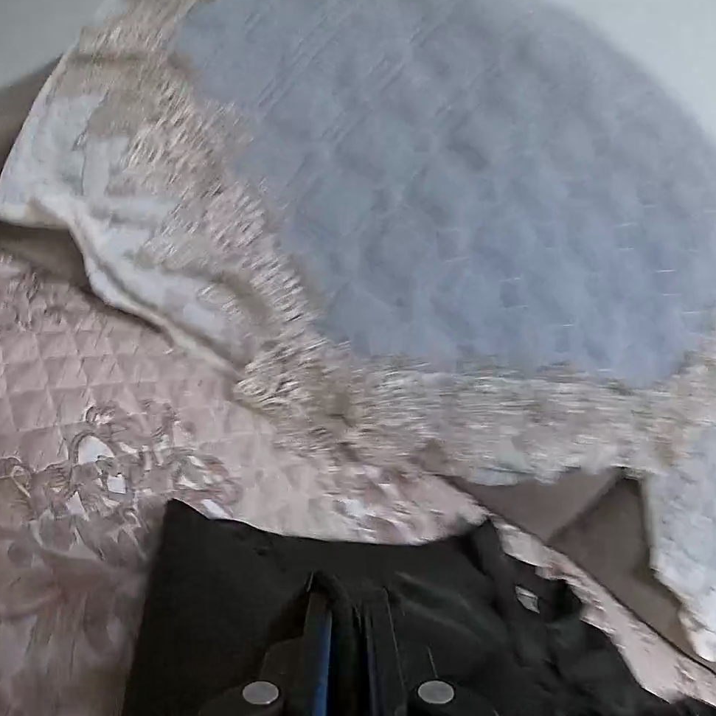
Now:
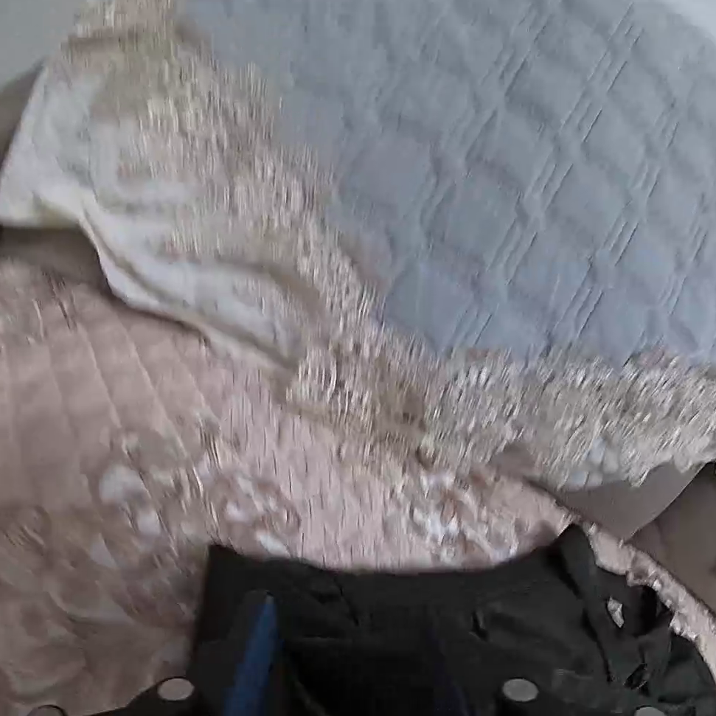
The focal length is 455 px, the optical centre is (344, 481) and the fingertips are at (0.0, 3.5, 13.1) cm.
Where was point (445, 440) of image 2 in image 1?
[369, 436]
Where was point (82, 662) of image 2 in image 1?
[58, 591]
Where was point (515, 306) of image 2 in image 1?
[437, 322]
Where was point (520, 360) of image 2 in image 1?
[439, 369]
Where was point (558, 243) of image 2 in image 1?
[480, 269]
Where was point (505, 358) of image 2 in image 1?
[425, 367]
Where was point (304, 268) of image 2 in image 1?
[257, 282]
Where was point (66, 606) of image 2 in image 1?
[46, 546]
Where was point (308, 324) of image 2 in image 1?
[257, 330]
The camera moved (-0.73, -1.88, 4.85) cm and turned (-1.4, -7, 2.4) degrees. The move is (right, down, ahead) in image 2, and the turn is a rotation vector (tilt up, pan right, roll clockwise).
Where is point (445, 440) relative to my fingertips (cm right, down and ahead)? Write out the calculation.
In image 1: (369, 436)
Lens distortion: too large to triangulate
Depth ≈ 31.7 cm
Right of the camera ≈ 7.2 cm
Down from the camera ≈ -2.9 cm
From the fingertips = (right, down, depth) - fingertips = (7.2, -2.9, 31.7) - (0.0, 3.5, 13.1) = (7.2, -6.4, 18.6) cm
Between the fingers? no
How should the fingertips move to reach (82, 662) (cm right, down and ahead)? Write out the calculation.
In image 1: (58, 591)
Lens distortion: too large to triangulate
Depth ≈ 14.5 cm
Right of the camera ≈ -10.1 cm
Down from the camera ≈ 7.0 cm
From the fingertips = (right, down, depth) - fingertips = (-10.1, 7.0, 14.5) - (0.0, 3.5, 13.1) = (-10.1, 3.5, 1.4) cm
Between the fingers? no
